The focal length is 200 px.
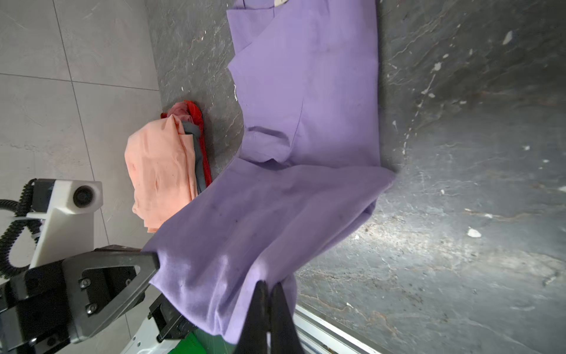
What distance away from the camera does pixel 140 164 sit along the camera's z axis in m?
0.451

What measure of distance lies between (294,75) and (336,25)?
0.059 meters

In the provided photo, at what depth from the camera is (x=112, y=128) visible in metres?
0.561

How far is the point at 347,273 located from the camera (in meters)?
0.248

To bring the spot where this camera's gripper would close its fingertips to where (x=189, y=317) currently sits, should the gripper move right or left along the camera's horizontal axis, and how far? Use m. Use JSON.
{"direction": "left", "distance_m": 0.063}

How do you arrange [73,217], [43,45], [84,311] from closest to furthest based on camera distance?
[84,311]
[73,217]
[43,45]

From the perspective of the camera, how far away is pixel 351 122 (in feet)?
0.651

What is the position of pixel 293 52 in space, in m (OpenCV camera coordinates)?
(0.025, -0.131, 0.221)

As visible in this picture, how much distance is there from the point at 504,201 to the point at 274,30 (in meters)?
0.264

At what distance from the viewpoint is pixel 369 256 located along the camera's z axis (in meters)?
0.225

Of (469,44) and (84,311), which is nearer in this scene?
(469,44)

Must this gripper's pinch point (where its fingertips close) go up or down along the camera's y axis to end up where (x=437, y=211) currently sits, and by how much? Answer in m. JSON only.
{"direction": "up", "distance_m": 0.022}

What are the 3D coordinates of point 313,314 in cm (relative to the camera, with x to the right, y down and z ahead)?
(6.4, 19.4, 30.0)

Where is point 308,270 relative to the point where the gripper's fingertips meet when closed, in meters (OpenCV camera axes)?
(0.056, 0.077, 0.197)

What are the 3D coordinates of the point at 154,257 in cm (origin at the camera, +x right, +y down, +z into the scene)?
(-10.6, 6.8, 18.1)

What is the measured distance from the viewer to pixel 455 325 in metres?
0.181

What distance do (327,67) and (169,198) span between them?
366 millimetres

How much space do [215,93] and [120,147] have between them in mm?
391

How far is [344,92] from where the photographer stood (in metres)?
0.195

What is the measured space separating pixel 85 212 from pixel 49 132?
45.5 cm

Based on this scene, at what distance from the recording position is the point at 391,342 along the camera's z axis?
22.4 cm

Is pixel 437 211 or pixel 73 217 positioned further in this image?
pixel 73 217

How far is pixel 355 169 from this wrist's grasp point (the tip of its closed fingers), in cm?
14.9

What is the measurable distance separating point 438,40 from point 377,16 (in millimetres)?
56

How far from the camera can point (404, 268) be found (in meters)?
0.202

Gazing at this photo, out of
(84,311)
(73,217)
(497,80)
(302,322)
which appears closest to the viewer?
(302,322)
